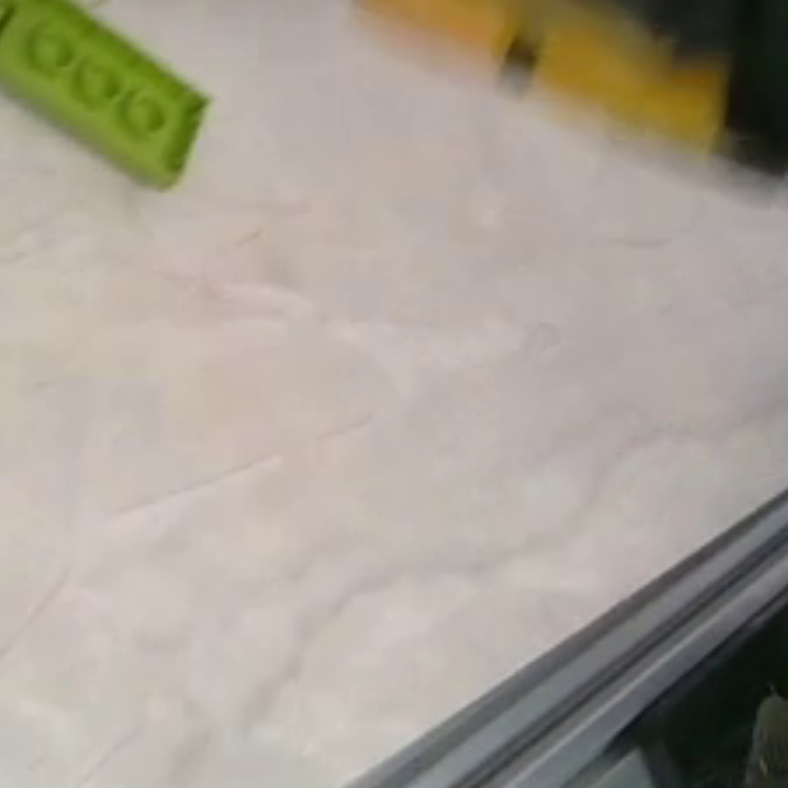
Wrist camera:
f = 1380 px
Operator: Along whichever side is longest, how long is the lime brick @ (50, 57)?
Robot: approximately 6.3cm
